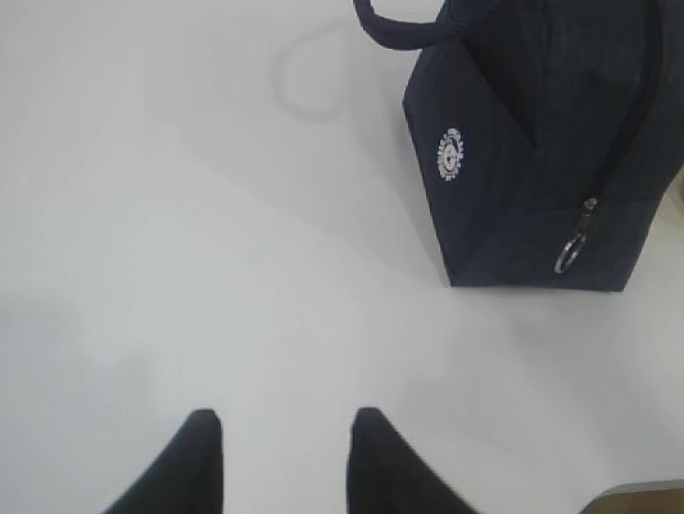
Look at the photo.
The gripper must shift which way to line up with the bag at column 546, row 103, left or right?
Answer:
Relative to my fingers, the bag at column 546, row 103 is on my right.
Forward distance along the tool axis, fingertips to the small round white logo at column 451, row 147?
Answer:
Counting only the direction the gripper points, the small round white logo at column 451, row 147 is ahead of the jaw tips by 322 mm.
Is the zipper at column 625, row 140 further left than the gripper is?
Answer:
no
How far should the hand move laterally to line up with the small round white logo at column 451, row 147?
Answer:
The sideways correction needed to align the end effector with the small round white logo at column 451, row 147 is 111 mm to the right.
Ignoring left-right and up-down, how far ahead of the fingers along the gripper's axis is the zipper at column 625, row 140?
Answer:
The gripper's remaining advance to be level with the zipper at column 625, row 140 is 211 mm.
How much farther forward along the approach axis is the bag at column 546, row 103 than the fingertips?
Answer:
The bag at column 546, row 103 lies ahead of the gripper tips, along the gripper axis, by 220 mm.
